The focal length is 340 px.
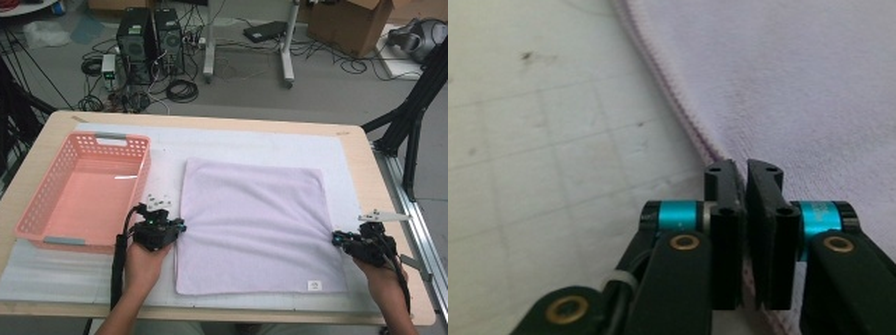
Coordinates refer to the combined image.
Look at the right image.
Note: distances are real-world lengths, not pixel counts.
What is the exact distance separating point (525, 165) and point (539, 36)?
0.059 meters

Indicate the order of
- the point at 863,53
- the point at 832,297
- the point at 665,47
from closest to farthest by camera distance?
1. the point at 832,297
2. the point at 665,47
3. the point at 863,53

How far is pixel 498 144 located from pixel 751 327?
0.098 metres

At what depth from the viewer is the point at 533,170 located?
0.116 metres

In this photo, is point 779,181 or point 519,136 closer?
point 779,181

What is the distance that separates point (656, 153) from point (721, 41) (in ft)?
0.226

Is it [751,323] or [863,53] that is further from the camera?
[863,53]

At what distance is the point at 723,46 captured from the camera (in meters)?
0.154

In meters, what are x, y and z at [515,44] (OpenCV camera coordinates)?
(-0.061, -0.048, 0.140)

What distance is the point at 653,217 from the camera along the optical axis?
0.081 metres

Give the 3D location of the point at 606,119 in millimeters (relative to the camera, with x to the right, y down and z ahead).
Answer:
(-24, -18, 128)

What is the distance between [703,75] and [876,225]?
0.086m

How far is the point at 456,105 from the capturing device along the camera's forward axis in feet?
0.408

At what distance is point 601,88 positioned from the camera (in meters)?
0.134

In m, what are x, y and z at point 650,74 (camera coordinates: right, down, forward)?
(-0.008, -0.038, 0.139)

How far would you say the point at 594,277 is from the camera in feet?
0.332

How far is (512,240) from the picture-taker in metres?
0.104

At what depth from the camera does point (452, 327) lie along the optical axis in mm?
93

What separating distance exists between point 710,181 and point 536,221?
5.5 cm

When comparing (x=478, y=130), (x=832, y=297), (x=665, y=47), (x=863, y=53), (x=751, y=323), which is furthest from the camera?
(x=863, y=53)

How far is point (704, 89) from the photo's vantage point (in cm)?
13.3

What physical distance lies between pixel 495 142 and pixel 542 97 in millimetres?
23
